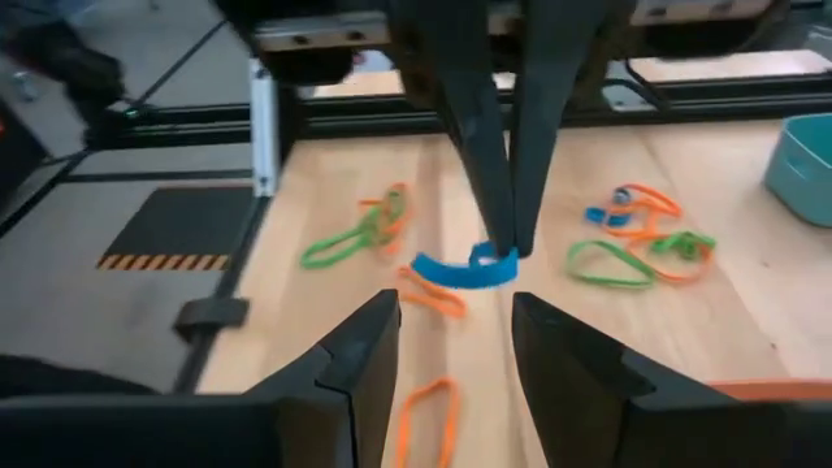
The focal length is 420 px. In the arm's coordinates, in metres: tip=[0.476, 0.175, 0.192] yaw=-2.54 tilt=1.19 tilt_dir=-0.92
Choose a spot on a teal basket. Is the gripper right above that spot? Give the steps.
Teal basket: pixel (798, 174)
Spot straight below the gripper: below the image
Offset right in the image ≈ 0.314 m
Offset up in the image ≈ 0.245 m
Image right, in the arm's axes = (cos(yaw), sin(yaw)) = (cos(-2.54), sin(-2.54)) = (-0.824, -0.566)
Image up, in the arm's axes = (-sin(yaw), cos(yaw)) = (0.566, -0.824)
Move = offset right · image right + offset up · image up = 0.314 · (-0.824, -0.566) + 0.245 · (0.566, -0.824) = (-0.120, -0.380) m
Goal = tip + move = (0.476, 0.175) + (-0.120, -0.380) = (0.356, -0.205) m
Length of the move = √((-0.120)² + (-0.380)²) = 0.398 m
Lined up (within 0.02 m)? 0.398 ≥ 0.02, so no
